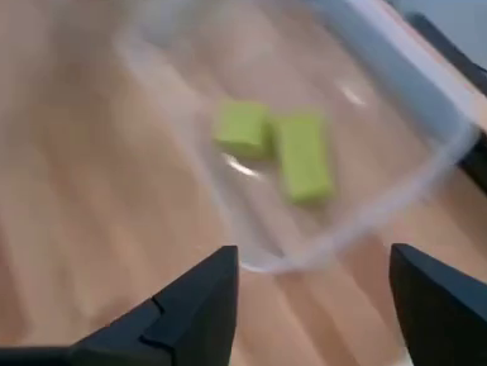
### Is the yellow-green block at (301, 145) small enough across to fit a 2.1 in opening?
yes

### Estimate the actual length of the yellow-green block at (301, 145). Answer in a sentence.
In real life, the yellow-green block at (301, 145) is about 6.4 cm long.

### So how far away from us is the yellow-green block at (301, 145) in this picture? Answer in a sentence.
The z-distance from the camera to the yellow-green block at (301, 145) is 28.0 cm.

